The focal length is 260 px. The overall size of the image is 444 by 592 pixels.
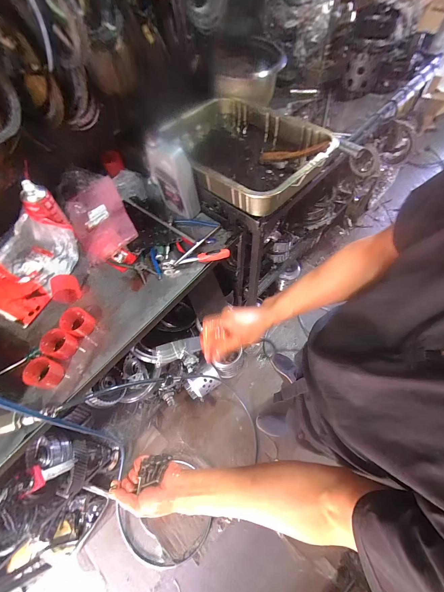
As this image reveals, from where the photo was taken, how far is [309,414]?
50.2cm

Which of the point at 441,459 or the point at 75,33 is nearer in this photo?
the point at 441,459

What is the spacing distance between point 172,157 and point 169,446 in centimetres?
119.0

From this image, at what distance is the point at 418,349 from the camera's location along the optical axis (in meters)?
0.232

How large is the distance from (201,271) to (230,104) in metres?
0.611

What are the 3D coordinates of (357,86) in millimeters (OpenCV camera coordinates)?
(505, -757, 1022)

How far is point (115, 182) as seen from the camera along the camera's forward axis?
90.4 centimetres

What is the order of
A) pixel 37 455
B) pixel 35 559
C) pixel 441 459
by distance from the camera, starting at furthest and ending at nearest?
pixel 35 559, pixel 37 455, pixel 441 459

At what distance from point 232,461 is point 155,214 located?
3.690 ft

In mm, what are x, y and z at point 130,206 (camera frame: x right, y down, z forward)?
(-280, -263, 840)

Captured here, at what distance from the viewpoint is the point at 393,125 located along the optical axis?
3.766 ft

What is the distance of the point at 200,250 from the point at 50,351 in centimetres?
46.7

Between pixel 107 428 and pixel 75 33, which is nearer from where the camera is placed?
pixel 75 33

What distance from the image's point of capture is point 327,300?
466mm

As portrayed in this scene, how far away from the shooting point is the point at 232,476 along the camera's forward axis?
0.372m

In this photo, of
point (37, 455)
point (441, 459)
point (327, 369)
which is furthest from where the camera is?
point (37, 455)

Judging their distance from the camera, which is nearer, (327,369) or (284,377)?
(327,369)

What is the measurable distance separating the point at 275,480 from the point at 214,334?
0.245 metres

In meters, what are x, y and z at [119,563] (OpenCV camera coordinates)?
(-0.430, 1.125, 0.964)

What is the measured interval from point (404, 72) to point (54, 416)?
5.335ft

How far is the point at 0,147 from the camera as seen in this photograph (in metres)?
0.675

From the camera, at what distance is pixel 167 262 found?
75.0cm

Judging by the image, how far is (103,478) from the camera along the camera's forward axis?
1.121 metres
